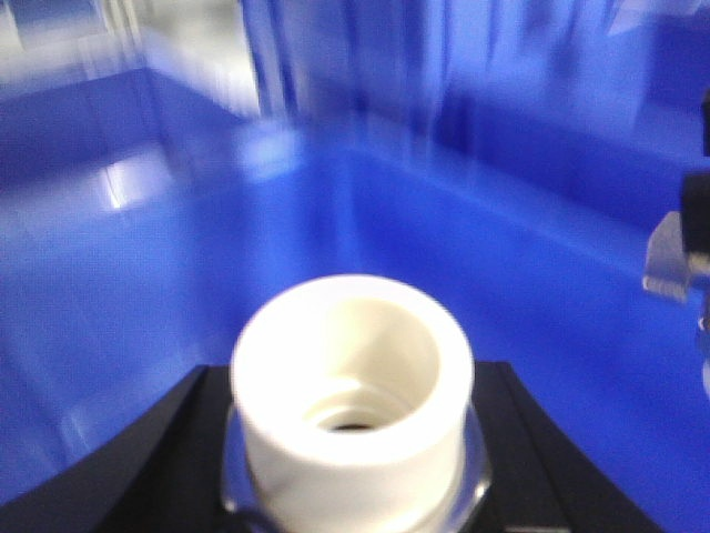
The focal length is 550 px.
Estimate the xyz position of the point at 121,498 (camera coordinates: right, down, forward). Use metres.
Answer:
(-0.028, 0.032, 0.070)

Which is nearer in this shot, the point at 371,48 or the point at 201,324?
the point at 201,324

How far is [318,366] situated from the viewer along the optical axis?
104 mm

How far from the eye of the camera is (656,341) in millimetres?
299

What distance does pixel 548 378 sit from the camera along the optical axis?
37.2cm

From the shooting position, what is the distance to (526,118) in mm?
499

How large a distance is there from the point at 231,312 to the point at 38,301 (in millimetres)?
147

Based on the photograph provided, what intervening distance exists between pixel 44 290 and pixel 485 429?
34.7cm

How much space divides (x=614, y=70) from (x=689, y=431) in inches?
19.19

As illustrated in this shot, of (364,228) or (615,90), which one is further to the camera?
(615,90)

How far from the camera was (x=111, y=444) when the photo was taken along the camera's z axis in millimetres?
85

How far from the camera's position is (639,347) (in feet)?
1.012

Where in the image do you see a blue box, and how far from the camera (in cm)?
[155,278], 40.4 cm

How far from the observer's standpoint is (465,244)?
1.296 feet

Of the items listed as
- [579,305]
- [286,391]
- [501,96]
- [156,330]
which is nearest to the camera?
[286,391]

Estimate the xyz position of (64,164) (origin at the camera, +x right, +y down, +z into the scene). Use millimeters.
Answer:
(-370, -103, 737)

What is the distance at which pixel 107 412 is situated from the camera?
418mm

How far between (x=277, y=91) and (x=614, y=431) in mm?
547
